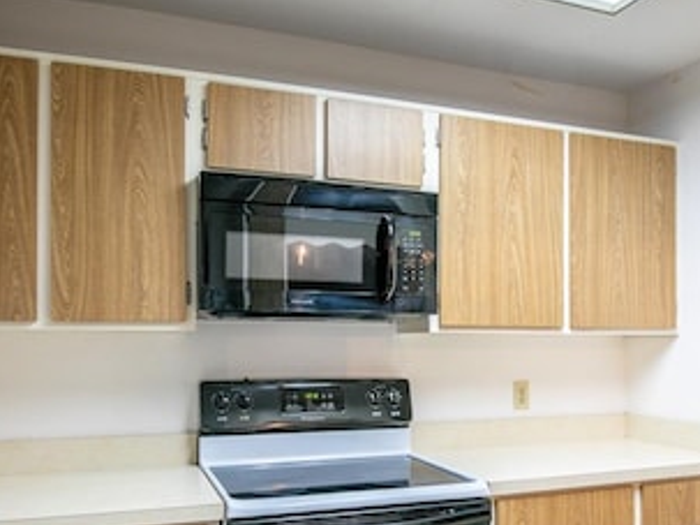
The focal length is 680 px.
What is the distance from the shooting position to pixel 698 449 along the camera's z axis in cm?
243

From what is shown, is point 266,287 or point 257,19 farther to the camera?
point 257,19

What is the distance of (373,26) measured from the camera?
2459 mm

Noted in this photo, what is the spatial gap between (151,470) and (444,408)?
109cm

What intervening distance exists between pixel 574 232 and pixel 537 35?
2.32 feet

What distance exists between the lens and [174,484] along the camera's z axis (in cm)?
192

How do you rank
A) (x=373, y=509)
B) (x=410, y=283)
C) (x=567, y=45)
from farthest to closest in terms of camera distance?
(x=567, y=45) > (x=410, y=283) > (x=373, y=509)

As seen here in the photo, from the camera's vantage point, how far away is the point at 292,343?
7.83 ft

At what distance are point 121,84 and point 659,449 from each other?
226 cm

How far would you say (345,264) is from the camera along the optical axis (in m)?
2.10

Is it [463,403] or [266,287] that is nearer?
[266,287]

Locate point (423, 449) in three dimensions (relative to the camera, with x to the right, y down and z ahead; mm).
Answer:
(283, 715, 2491)

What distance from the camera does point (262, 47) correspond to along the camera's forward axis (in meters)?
2.50

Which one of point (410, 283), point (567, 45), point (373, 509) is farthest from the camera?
point (567, 45)

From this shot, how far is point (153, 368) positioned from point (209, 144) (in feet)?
2.47

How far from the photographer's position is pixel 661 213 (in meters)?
2.62

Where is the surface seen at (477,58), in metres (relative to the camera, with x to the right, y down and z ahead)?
(0.50, -0.77, 2.70)

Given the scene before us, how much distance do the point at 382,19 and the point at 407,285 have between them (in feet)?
3.06

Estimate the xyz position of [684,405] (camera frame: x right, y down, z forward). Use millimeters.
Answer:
(1315, 565, 2540)

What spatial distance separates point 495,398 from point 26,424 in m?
1.67

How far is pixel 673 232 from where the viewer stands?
264cm

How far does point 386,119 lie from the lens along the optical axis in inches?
89.2

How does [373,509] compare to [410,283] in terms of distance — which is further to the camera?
[410,283]
